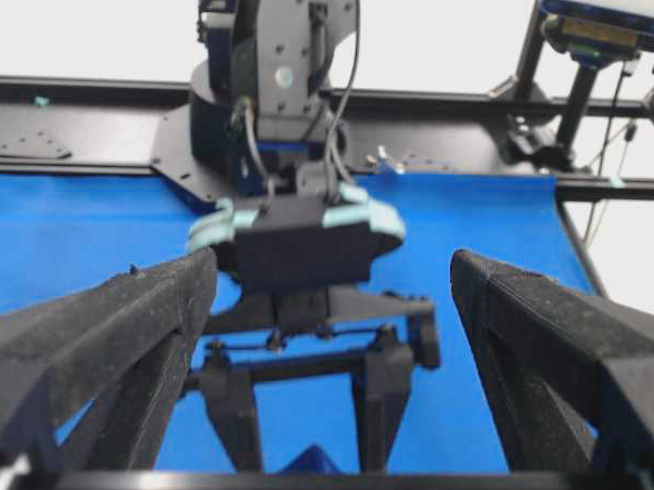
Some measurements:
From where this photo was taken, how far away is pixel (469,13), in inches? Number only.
40.7

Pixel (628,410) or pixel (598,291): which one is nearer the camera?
pixel (628,410)

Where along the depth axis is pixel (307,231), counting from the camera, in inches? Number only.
11.5

